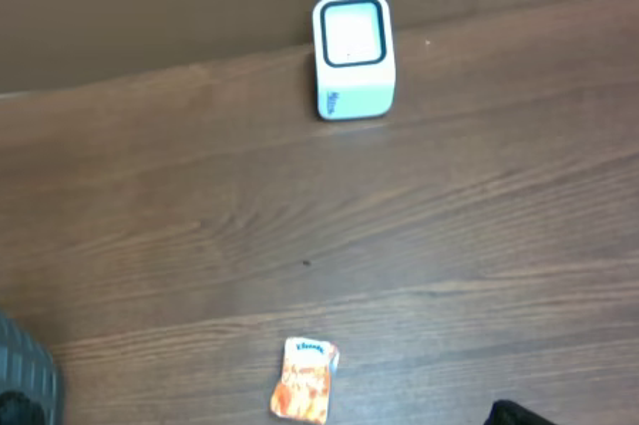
> how long is the thing, the small orange tissue pack
Give it in inches. Digits only.
2.9
> What's the actual width across the small orange tissue pack (inches)? Digits only.
1.8
> What is the distance between the small orange tissue pack at (303, 383) and the white barcode scanner at (352, 57), measured point to point (inches)? Digits only.
14.5
